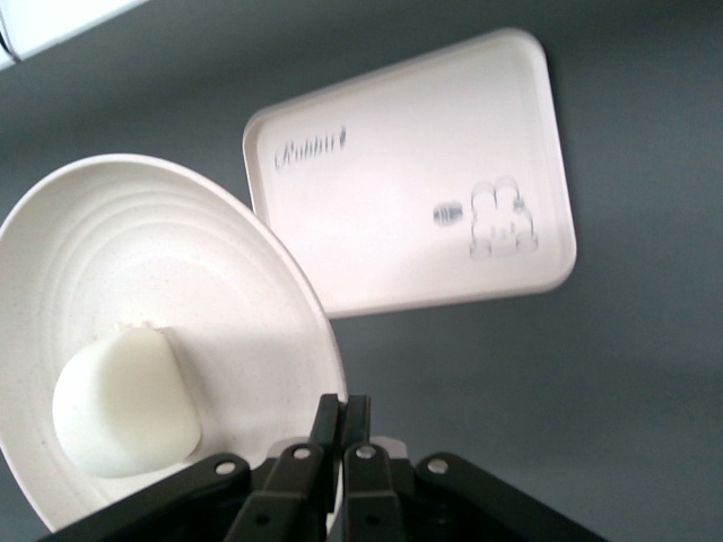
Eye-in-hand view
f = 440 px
> Say how far the point at (356, 76) is from the point at (346, 44). Answer in m. No need to be exact. Digits only.
0.03
> Let me know the depth of the point at (644, 223). Answer in m. No need to be exact. Digits only.
0.36
> Can you tell me whether the point at (109, 96) or the point at (346, 44) is closer to the camera?
point at (346, 44)
> At what distance from the camera does the point at (340, 429) appear? Answer in m. No need to be exact. Digits only.
0.14
> depth of the point at (565, 480)
Answer in m. No need to be exact. Digits only.
0.40
> distance from the point at (109, 96) to the point at (214, 70)? Answer in m. No need to be exact. Digits only.
0.16
> Depth reading at the point at (214, 70)? Answer in m. No need to be exact. Digits only.
0.48
